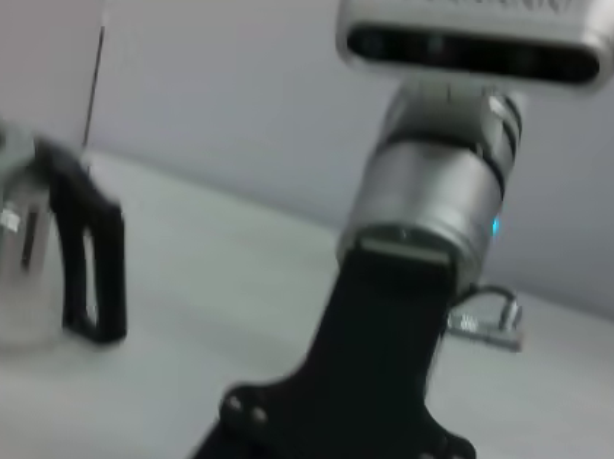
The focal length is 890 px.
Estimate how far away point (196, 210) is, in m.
0.852
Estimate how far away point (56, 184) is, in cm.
50.8
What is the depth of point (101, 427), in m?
0.500
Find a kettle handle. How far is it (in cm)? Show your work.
Pixel: (82, 209)
Opposite edges: (69, 152), (107, 345)
Size in the image = √((107 - 69)² + (345 - 152)²) = 197 px
Actual size ≈ 11.5 cm
Depth = focal length · actual size / size in the image = 890 · 11.5 / 197 = 52.0 cm
